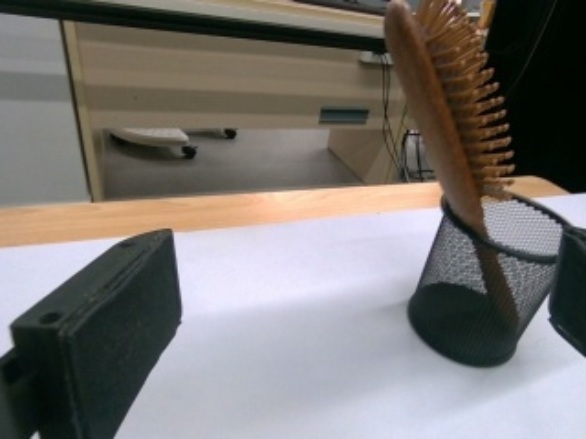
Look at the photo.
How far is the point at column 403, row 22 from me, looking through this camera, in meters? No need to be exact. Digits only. 0.18
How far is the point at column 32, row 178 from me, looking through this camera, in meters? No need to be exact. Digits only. 1.27
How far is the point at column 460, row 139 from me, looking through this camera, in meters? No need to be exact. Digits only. 0.20
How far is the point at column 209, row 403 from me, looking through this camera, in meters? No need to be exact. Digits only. 0.23
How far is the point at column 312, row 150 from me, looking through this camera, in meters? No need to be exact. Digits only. 2.15
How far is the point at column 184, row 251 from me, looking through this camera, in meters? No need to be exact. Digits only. 0.34
